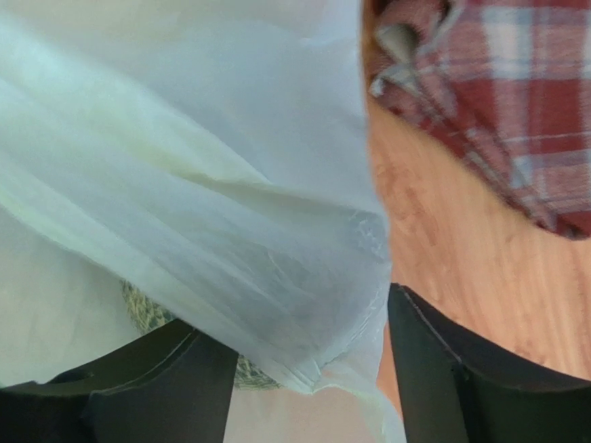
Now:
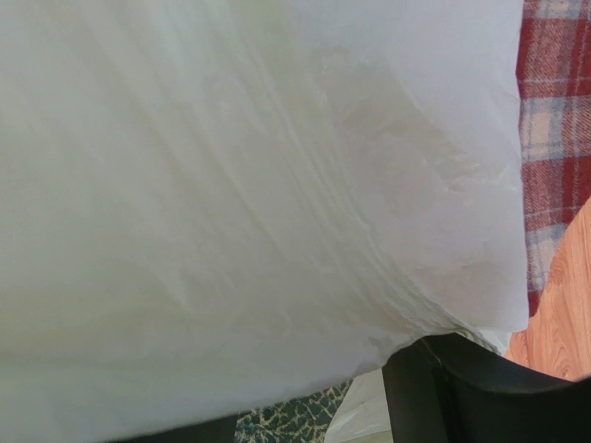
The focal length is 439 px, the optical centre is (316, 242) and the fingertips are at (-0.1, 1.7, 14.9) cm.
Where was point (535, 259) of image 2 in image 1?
[590, 177]
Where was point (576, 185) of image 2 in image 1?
out of view
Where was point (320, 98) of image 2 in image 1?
out of view
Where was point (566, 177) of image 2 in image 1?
out of view
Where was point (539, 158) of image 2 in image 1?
out of view
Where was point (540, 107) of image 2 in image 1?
out of view
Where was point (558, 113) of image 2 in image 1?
out of view
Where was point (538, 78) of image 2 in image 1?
out of view
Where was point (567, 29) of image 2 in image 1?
out of view
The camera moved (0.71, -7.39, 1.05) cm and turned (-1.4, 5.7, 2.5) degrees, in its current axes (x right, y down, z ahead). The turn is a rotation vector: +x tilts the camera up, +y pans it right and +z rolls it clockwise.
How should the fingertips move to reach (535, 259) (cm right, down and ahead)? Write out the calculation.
Same point in image 1: (590, 177)
Lens distortion: small
Without the rotation = (590, 177) rotated by (1.4, -5.7, -2.5) degrees = (531, 159)
Parallax in y = 159 - 259 = -100 px
Pixels from centre = 159 - 242 = -83 px
Depth = (focal length × move down - pixels from centre × move ahead) / parallax = (439 × (-7.39) - (-83) × 1.05) / (-100) = (-3244.21 - (-87.15)) / (-100) = -3157.06 / (-100) = 31.6 cm
Right of the camera = (x - centre x) × depth / focal length = (535 - 316) × 31.6 / 439 = 15.8 cm
Down from the camera = (y - centre y) × depth / focal length = (259 - 242) × 31.6 / 439 = 1.2 cm
Offset = (right, down, depth) - fingertips = (15.8, 1.2, 31.6) - (-0.1, 1.7, 14.9) = (15.9, -0.5, 16.7) cm
Between the fingers? no
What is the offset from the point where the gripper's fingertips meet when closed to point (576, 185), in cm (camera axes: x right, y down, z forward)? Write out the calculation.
Same point in image 1: out of view, so can't triangulate
Estimated depth ≈ 32.3 cm
Right of the camera ≈ 19.4 cm
Down from the camera ≈ -4.2 cm
Offset = (right, down, depth) - fingertips = (19.4, -4.2, 32.3) - (-0.1, 1.7, 14.9) = (19.5, -5.9, 17.4) cm
Between the fingers? no
